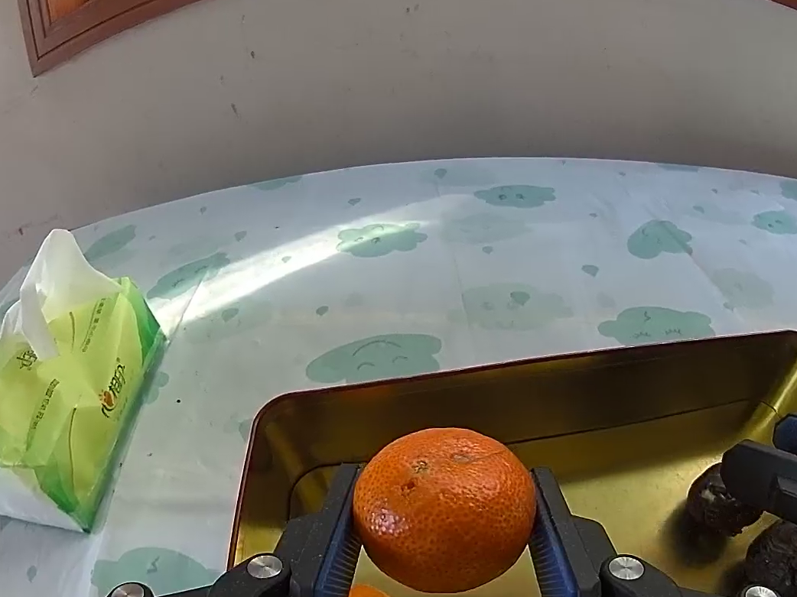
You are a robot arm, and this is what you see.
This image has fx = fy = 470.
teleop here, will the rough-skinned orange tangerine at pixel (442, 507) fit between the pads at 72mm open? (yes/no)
Yes.

